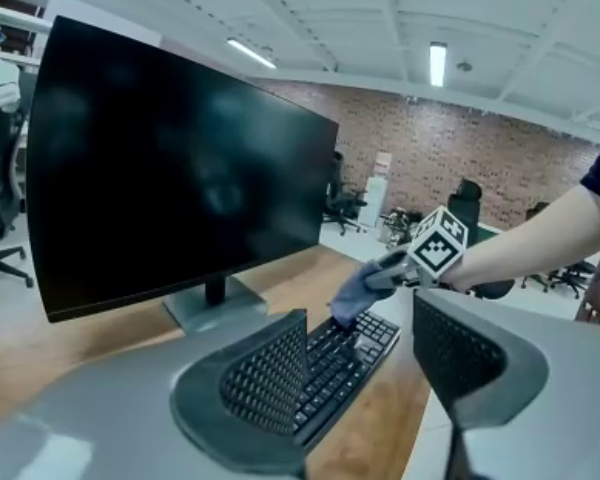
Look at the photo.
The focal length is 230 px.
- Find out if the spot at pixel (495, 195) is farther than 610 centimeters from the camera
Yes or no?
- No
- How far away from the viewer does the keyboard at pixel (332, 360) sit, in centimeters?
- 41.7 centimeters
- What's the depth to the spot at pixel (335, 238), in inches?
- 124.3 inches
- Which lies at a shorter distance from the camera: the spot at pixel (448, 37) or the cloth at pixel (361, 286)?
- The cloth at pixel (361, 286)
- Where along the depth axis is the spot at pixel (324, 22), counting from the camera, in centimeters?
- 235.6 centimeters
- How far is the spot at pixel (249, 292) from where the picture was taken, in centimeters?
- 58.9 centimeters
